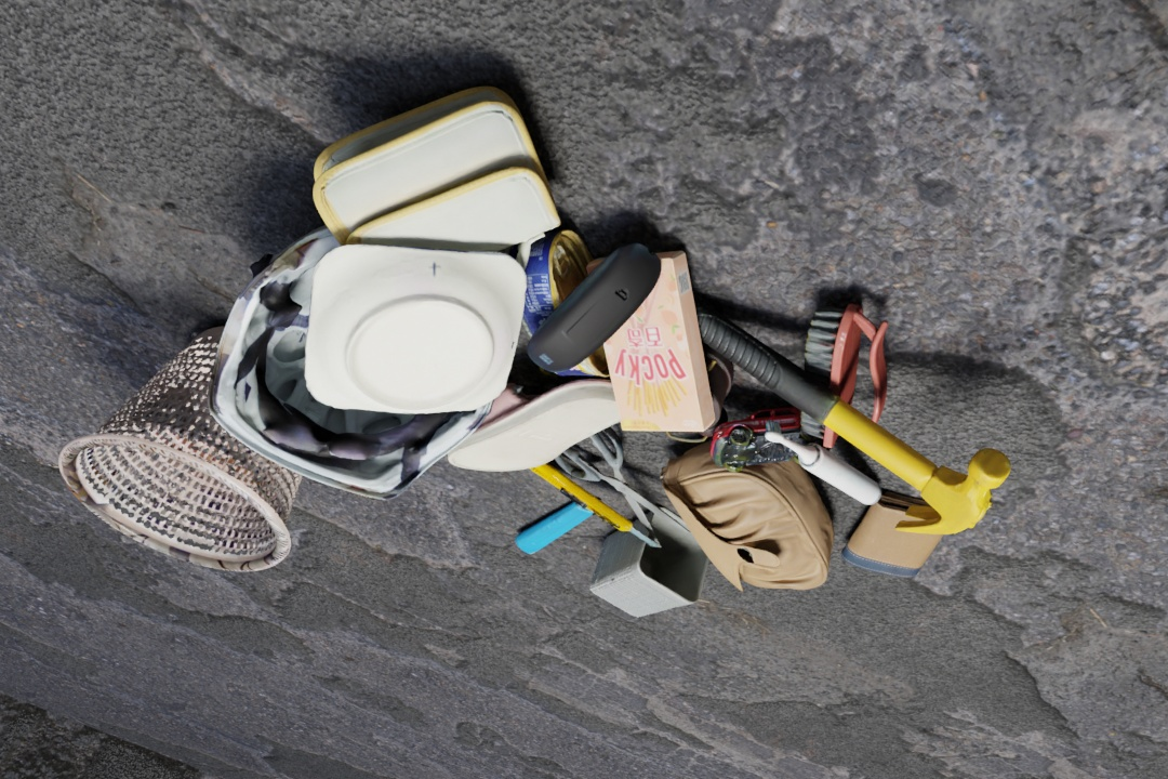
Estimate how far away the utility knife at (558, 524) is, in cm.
119.7
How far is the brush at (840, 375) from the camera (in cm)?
86.3
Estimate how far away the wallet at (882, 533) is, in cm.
106.2
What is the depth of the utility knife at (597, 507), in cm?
109.5
